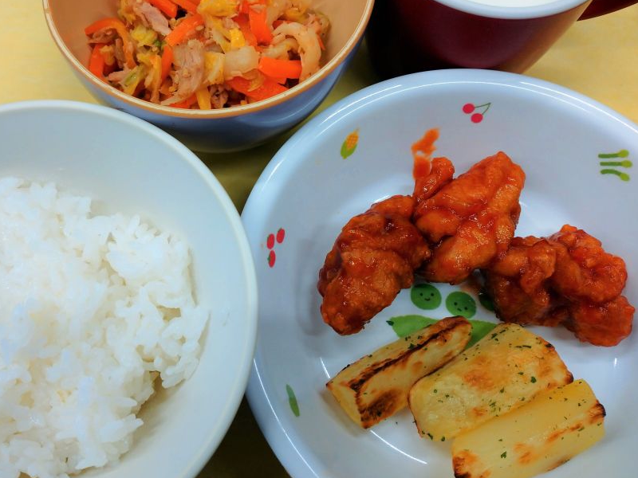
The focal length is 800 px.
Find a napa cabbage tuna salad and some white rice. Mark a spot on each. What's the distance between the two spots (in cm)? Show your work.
Napa cabbage tuna salad: at (207, 30), depth ≈ 28.5 cm
White rice: at (31, 335), depth ≈ 23.3 cm
Difference across the image ≈ 11.2 cm
Depth difference = 28.5 - 23.3 = 5.2 cm
Distance = sqrt(difference across the image^2 + depth difference^2) = sqrt(11.2^2 + 5.2^2) = 12.3 cm
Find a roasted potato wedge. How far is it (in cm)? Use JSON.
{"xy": [486, 382], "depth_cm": 24.8}
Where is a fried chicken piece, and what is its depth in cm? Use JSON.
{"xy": [562, 285], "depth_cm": 26.9}
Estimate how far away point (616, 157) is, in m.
0.284
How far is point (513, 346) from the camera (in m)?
0.256
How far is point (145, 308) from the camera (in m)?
0.246
